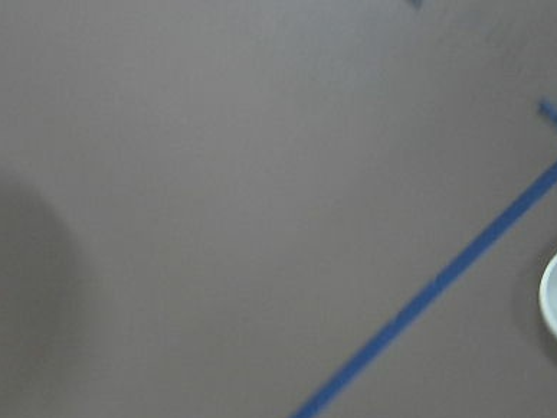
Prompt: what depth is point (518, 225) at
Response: From where the picture was taken, point (518, 225) is about 46.3 cm away.

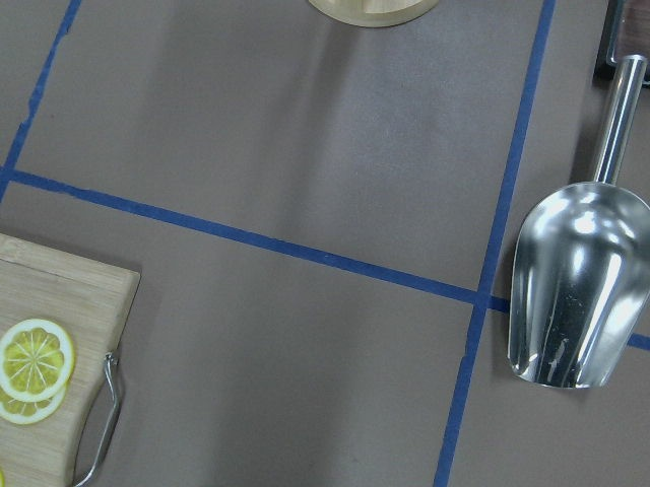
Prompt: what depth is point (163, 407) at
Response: From where the picture was taken, point (163, 407) is about 35.4 cm away.

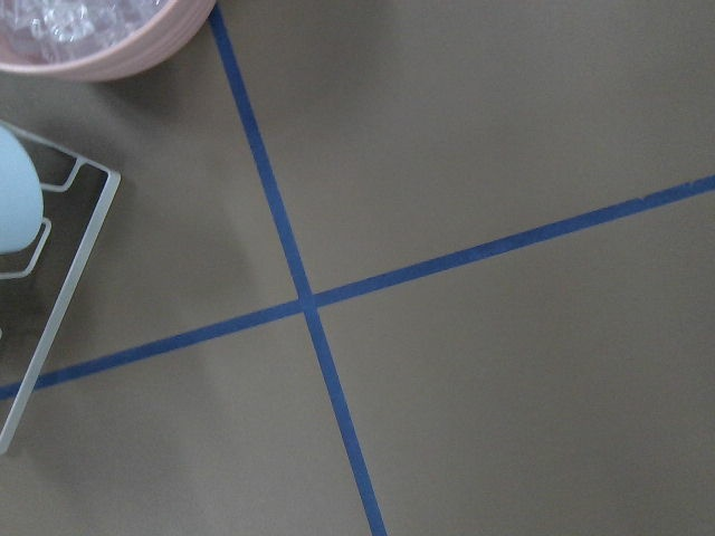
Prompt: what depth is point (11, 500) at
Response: From where the picture was taken, point (11, 500) is about 37.6 cm away.

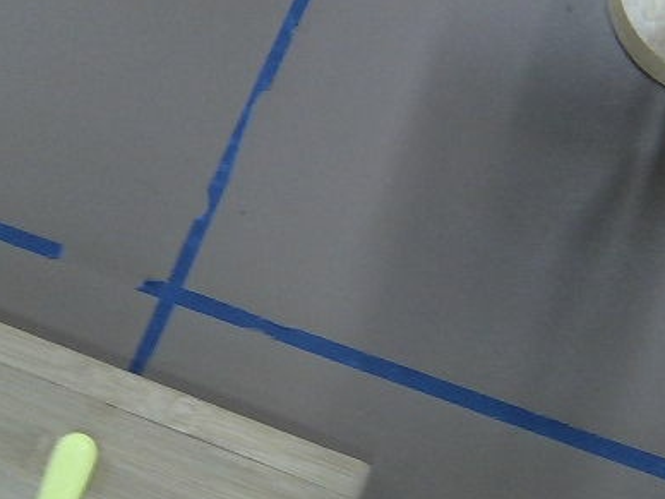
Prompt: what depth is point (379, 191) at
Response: From where the picture was taken, point (379, 191) is about 44.7 cm away.

